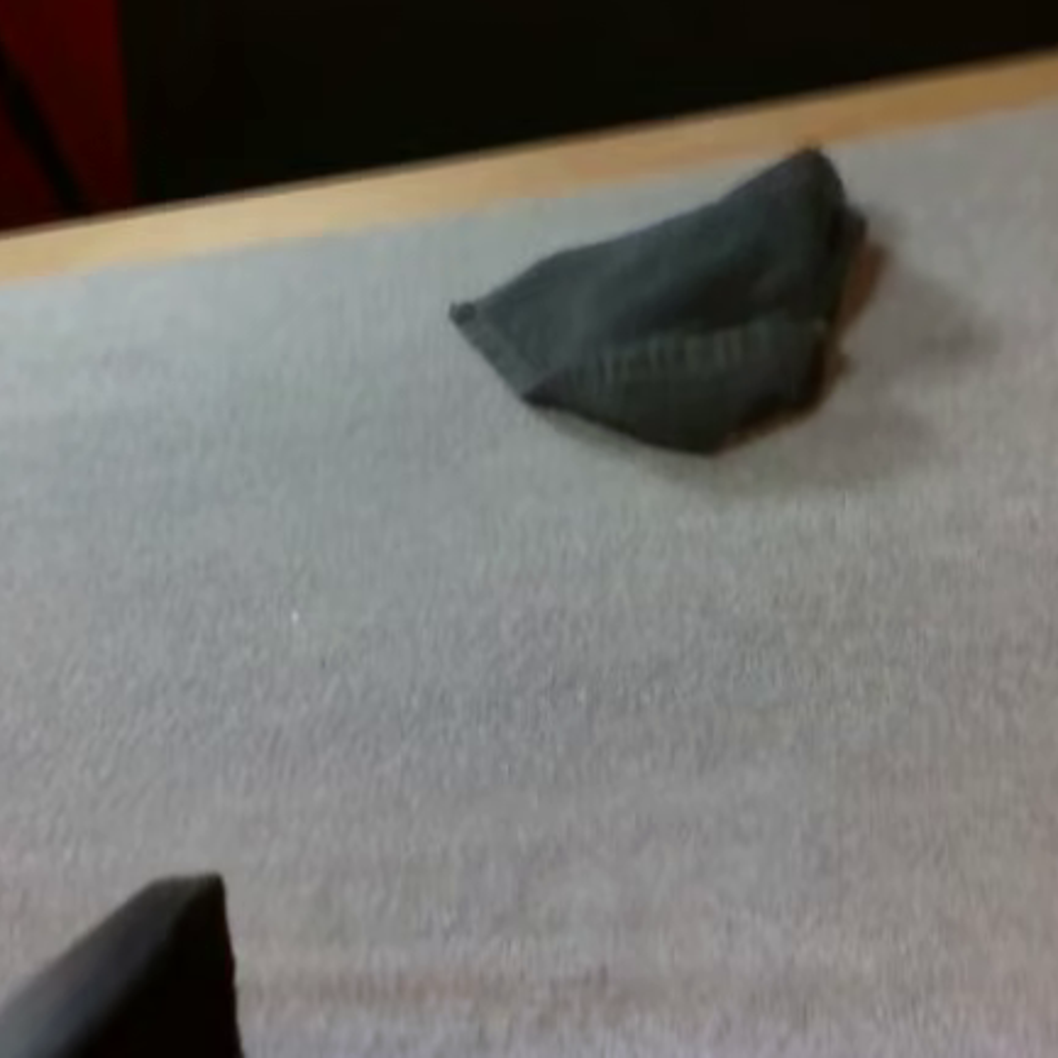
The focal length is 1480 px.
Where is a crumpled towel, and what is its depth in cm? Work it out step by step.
Location: (680, 326)
Edges: (521, 399), (848, 262)
Span in the image = √((848 - 521)² + (399 - 262)²) = 355 px
True span ≈ 14.7 cm
Depth = focal length · true span / span in the image = 1480 · 14.7 / 355 = 61.3 cm
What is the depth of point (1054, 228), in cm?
61.5
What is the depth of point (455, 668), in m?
0.53
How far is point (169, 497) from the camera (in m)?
0.66
